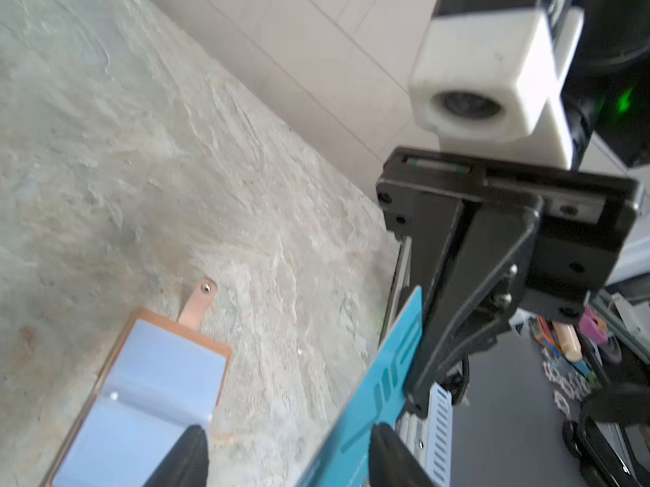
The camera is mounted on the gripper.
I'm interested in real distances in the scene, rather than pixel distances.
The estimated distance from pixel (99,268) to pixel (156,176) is 0.145 m.
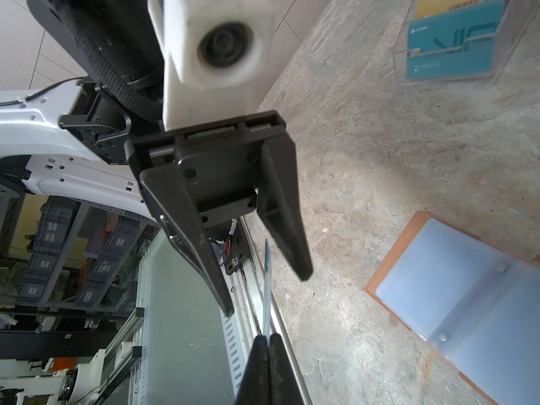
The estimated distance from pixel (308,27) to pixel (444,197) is 0.563 m.
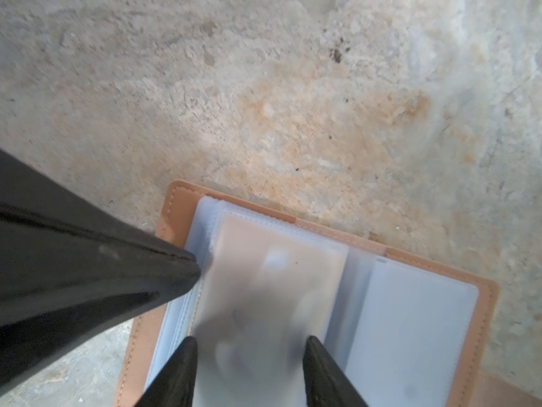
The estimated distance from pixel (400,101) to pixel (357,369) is 0.126 m.
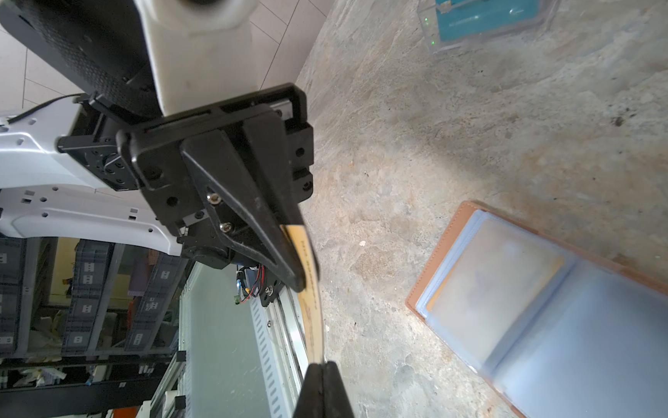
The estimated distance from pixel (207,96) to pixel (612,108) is 0.250 m.
